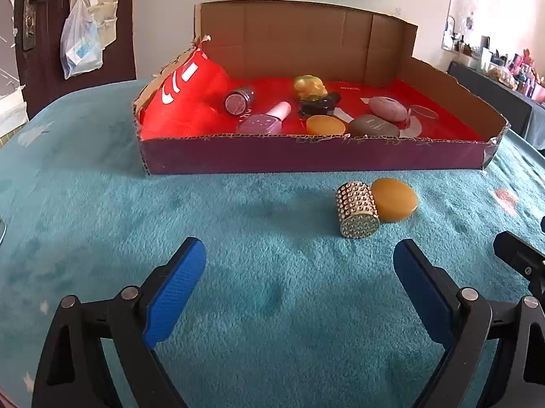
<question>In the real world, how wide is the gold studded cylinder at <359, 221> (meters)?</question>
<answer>0.023 m</answer>
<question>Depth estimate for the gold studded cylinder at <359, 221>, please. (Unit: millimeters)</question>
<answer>144 mm</answer>
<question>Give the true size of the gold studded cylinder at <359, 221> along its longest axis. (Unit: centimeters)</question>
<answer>3.7 cm</answer>
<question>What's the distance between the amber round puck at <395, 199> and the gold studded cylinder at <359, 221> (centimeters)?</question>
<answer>3.7 cm</answer>
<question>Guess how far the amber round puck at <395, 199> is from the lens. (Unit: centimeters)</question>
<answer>16.3 cm</answer>
